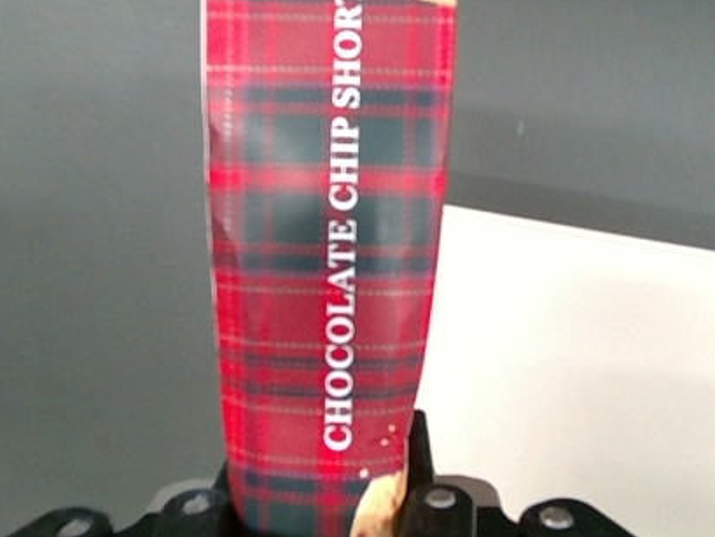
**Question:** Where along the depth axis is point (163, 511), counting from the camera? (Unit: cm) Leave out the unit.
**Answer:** 11.9

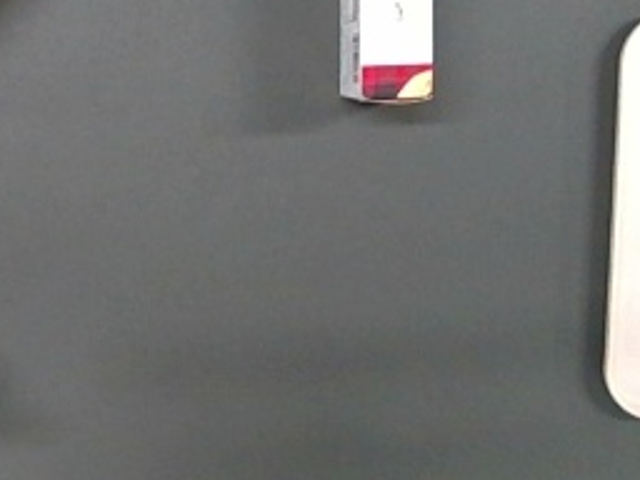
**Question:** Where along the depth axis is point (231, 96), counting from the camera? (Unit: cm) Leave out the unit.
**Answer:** 60.7

